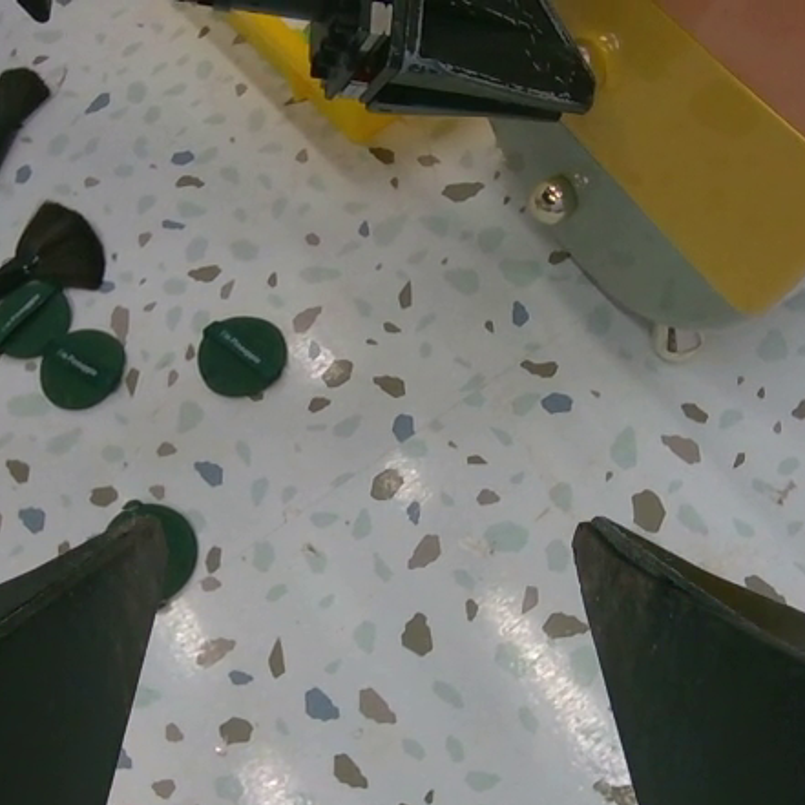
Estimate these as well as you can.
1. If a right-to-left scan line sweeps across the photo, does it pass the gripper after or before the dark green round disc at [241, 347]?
before
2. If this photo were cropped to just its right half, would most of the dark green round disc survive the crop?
no
